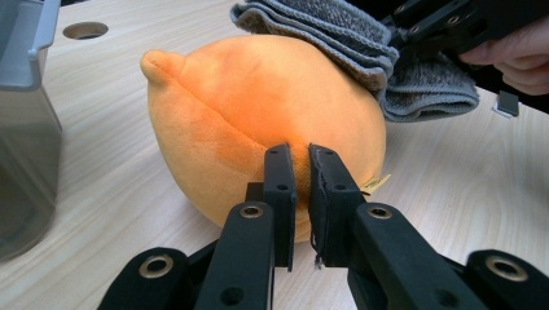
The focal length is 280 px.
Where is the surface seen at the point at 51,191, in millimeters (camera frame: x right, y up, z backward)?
(-141, -23, -176)

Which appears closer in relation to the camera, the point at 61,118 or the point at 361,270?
the point at 361,270

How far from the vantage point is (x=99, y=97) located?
262 millimetres

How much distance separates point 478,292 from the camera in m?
0.054

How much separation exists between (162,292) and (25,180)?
14.9 centimetres

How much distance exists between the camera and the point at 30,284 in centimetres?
15.2

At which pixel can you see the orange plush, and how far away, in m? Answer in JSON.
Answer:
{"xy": [259, 110], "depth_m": 0.109}

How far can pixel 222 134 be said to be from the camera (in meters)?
0.109

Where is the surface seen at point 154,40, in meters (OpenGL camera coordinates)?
(-0.148, 0.141, -0.344)

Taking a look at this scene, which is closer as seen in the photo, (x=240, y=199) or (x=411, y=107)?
(x=240, y=199)

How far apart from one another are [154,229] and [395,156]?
0.661 feet

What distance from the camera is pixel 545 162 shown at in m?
0.263

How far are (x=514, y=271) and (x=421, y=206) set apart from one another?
17.4 cm

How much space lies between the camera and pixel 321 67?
13.3cm

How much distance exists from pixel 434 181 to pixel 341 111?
0.505ft

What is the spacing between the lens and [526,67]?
176 mm

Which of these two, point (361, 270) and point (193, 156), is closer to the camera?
point (361, 270)

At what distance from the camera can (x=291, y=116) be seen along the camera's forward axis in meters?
0.109
